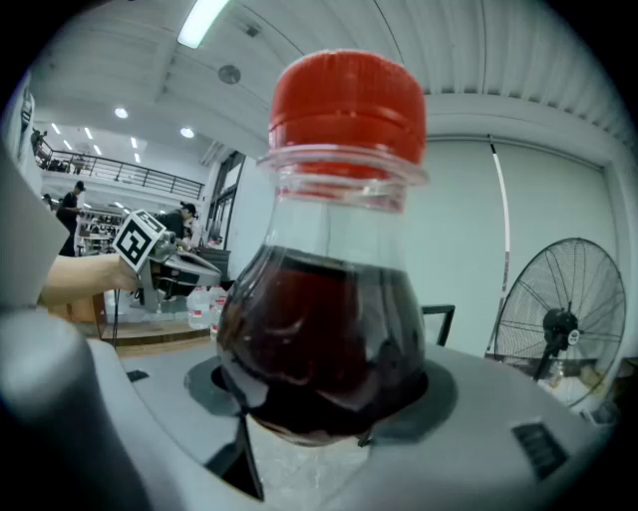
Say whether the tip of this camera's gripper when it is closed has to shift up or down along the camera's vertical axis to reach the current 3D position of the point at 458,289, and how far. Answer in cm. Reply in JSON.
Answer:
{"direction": "down", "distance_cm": 21.7}

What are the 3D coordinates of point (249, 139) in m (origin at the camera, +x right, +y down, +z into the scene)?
(-1.083, -1.822, 1.867)

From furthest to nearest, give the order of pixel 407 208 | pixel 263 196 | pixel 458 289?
pixel 263 196 → pixel 407 208 → pixel 458 289

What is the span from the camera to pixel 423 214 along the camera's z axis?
45.42 inches

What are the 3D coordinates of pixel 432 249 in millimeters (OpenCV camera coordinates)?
(951, -63, 1097)

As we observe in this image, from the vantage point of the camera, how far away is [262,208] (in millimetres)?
2214

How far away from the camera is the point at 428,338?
0.691 metres

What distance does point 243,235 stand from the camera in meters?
2.482

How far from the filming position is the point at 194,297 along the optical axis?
134.9 cm

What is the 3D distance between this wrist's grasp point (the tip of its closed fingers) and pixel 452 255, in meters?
1.408

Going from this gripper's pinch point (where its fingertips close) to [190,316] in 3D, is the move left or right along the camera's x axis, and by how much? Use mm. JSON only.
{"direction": "left", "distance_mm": 1401}

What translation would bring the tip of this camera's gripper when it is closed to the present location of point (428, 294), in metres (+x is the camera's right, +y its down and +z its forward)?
(0.921, 0.270, 0.980)

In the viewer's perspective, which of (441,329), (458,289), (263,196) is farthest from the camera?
(263,196)

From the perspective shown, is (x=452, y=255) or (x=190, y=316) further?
(x=190, y=316)

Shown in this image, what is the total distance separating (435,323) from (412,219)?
90.9 cm

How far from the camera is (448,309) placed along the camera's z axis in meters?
0.660

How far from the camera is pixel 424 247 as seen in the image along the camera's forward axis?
3.729 feet

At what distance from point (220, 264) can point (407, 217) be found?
97.84 inches

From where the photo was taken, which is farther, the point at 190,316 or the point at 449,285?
the point at 190,316

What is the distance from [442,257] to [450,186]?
0.650m

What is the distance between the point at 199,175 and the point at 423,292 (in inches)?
320.61

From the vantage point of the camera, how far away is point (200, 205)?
4.958 m

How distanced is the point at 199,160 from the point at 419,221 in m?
8.174

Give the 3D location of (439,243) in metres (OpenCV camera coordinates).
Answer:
(1.001, -0.113, 1.064)

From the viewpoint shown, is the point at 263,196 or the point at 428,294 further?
the point at 263,196

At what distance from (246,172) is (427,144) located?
3174 mm

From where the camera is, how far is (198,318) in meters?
1.337
